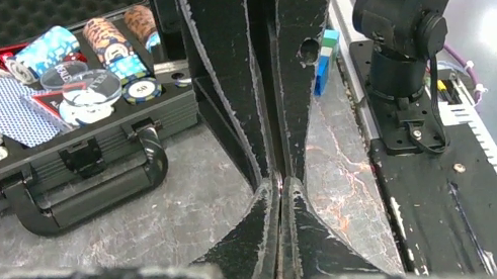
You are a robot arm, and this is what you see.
Operator: Need the left-right offset of the black case @ (84, 192) wrt the fingertips.
Robot: left: 18.3 cm
Operator: Advance the TCP 30 cm along its approach direction: would it remain short of the black case @ (84, 192)? (Y/N)
Robot: N
